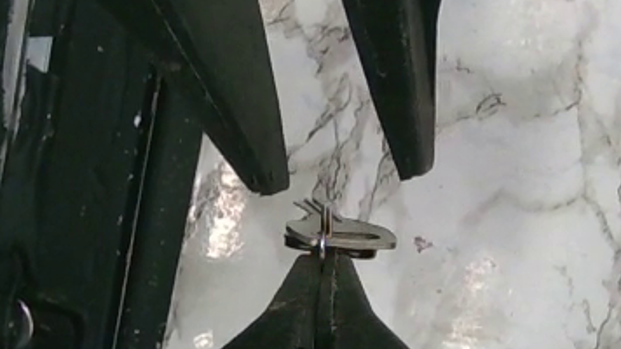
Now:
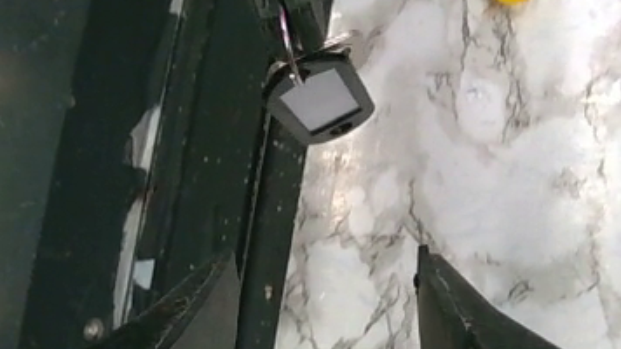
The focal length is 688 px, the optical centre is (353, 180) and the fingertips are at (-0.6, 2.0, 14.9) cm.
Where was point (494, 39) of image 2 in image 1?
out of view
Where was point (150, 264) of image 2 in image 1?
[47, 41]
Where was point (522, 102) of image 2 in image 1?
out of view
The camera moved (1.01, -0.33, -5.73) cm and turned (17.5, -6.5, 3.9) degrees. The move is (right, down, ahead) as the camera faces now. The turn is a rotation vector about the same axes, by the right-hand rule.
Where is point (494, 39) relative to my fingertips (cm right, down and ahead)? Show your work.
Match in image 1: out of view, so can't triangulate
Depth by eye ≈ 37.6 cm
Right of the camera = (x - centre x) * depth / focal length = (494 - 353) * 37.6 / 688 = 7.7 cm
Down from the camera = (y - centre y) * depth / focal length = (39 - 180) * 37.6 / 688 = -7.7 cm
From the fingertips = (right, down, depth) - fingertips = (7.7, -7.7, 37.6) - (-0.6, 2.0, 14.9) = (8.3, -9.7, 22.7) cm
Would the fingertips close on that exact spot? no
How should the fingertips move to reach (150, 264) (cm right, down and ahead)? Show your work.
Match in image 1: (47, 41)
Lens distortion: small, but there's too little parallax to triangulate reliably
Depth by eye ≈ 38.8 cm
Right of the camera = (x - centre x) * depth / focal length = (150 - 353) * 38.8 / 688 = -11.4 cm
Down from the camera = (y - centre y) * depth / focal length = (264 - 180) * 38.8 / 688 = 4.7 cm
From the fingertips = (right, down, depth) - fingertips = (-11.4, 4.7, 38.8) - (-0.6, 2.0, 14.9) = (-10.8, 2.7, 23.9) cm
Would the fingertips close on that exact spot? no
